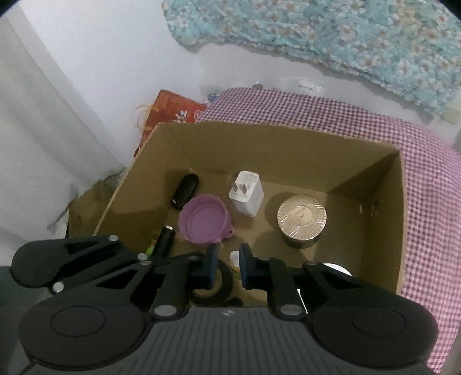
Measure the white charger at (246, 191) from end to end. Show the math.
True size ≈ 5.7 cm
Edges: (239, 212), (254, 172)
Size in pixels = √((254 − 239)² + (212 − 172)²) = 43 px
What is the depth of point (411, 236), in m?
0.212
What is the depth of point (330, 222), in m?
0.262
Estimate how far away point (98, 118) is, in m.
0.647
